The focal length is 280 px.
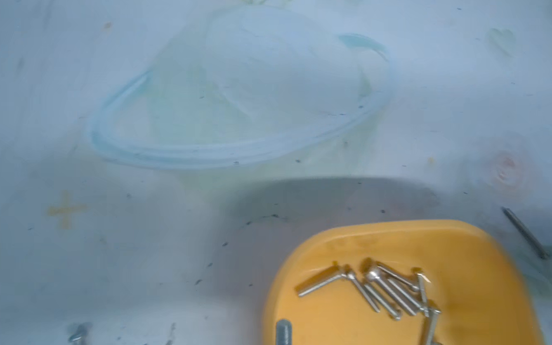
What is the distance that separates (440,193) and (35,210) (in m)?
0.311

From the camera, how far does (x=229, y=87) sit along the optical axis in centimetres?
23.9

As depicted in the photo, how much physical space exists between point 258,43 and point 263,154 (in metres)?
0.100

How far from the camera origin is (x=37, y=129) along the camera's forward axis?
200 millimetres

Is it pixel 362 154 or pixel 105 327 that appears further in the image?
pixel 362 154

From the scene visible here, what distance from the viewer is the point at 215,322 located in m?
0.178

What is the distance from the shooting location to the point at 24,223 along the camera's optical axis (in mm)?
179

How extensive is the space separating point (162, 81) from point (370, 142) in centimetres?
18.0

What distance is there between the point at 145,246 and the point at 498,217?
0.996 feet

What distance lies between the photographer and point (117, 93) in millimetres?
220

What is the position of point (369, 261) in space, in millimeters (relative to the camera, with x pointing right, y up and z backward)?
(73, -66, -209)

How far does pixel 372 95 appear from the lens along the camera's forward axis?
0.874 ft

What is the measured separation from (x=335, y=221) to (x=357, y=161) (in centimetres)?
5.6

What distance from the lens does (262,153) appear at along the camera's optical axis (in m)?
0.225

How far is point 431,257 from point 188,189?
0.188 m

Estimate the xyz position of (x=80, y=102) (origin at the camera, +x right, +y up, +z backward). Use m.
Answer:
(-0.142, 0.046, -0.212)

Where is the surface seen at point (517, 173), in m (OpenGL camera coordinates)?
(0.241, -0.002, -0.272)

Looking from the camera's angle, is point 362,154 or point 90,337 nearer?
point 90,337

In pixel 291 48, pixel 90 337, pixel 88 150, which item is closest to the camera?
pixel 90 337

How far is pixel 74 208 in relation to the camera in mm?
187

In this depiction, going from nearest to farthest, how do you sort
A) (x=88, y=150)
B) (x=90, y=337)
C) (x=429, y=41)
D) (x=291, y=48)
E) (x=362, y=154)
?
(x=90, y=337) < (x=88, y=150) < (x=362, y=154) < (x=291, y=48) < (x=429, y=41)

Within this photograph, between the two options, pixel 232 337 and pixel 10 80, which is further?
pixel 10 80

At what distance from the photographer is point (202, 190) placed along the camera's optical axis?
0.206 metres
